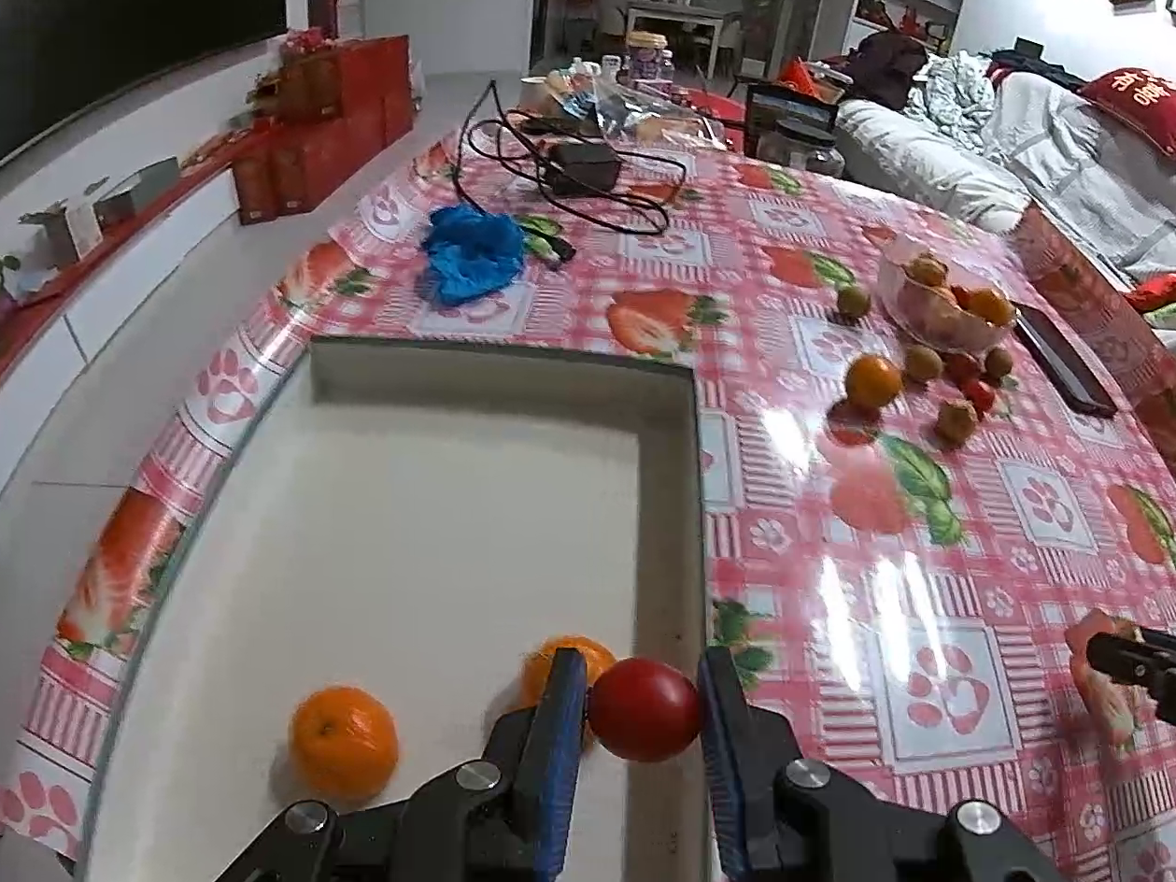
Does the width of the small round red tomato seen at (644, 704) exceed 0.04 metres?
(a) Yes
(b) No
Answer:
b
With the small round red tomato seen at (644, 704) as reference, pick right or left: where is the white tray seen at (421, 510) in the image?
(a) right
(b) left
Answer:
b
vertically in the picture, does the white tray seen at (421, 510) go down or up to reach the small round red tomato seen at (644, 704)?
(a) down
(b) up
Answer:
a
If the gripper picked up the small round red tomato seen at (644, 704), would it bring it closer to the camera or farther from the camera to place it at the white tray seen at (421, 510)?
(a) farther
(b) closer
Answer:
a
